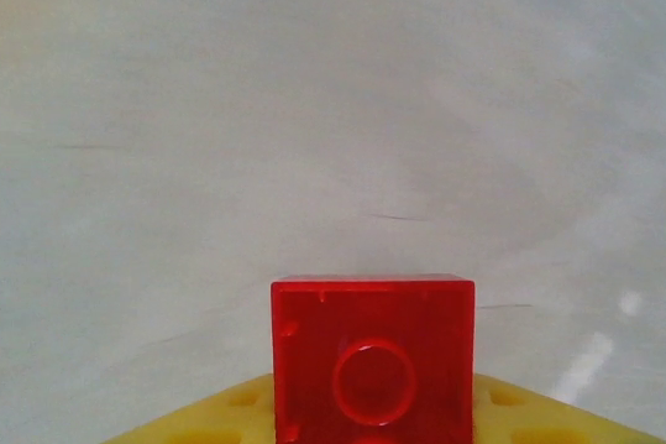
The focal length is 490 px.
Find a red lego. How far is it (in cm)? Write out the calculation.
Position in the image: (375, 440)
Opposite edges: (276, 395), (471, 395)
Size in the image = 471 - 276 = 195 px
Physical size: about 2.8 cm
Depth = focal length * physical size / size in the image = 490 * 2.8 / 195 = 7.0 cm
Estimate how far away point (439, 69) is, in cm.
16.3
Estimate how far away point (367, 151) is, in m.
0.16
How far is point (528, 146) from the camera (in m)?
0.16
